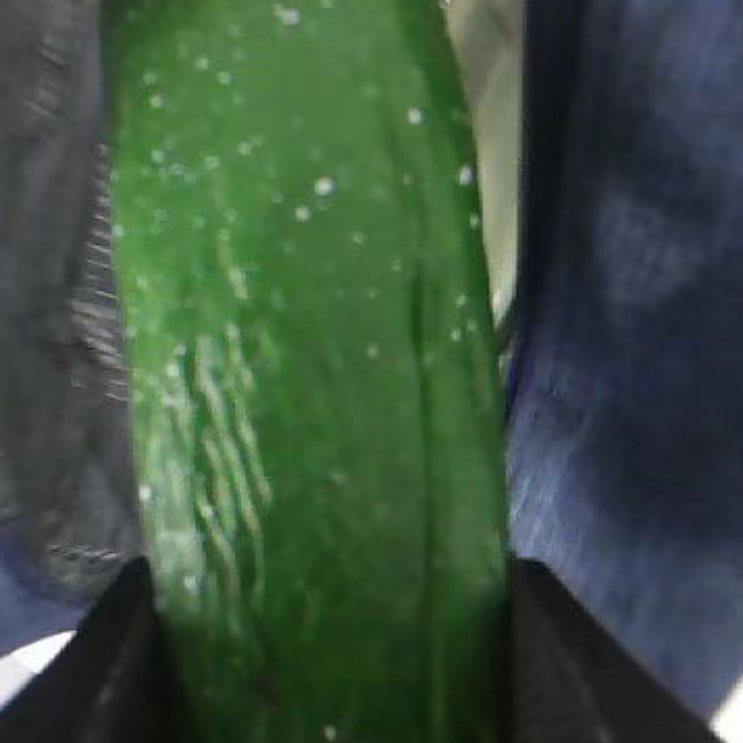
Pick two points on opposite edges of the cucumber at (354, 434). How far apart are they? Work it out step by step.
True span ≈ 3.5 cm
Opposite edges: (137, 455), (502, 421)
Span in pixels = √((502 − 137)² + (455 − 421)²) = 367 px
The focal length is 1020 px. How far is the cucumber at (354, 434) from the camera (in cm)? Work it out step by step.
Distance from the camera = focal length × true span / span in pixels = 1020 × 3.5 / 367 = 9.7 cm
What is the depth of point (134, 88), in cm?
9.6
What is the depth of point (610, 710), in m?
0.083
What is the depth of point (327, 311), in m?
0.092
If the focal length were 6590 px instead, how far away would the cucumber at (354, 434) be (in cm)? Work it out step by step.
Distance from the camera = focal length × true span / span in pixels = 6590 × 3.5 / 367 = 62.8 cm
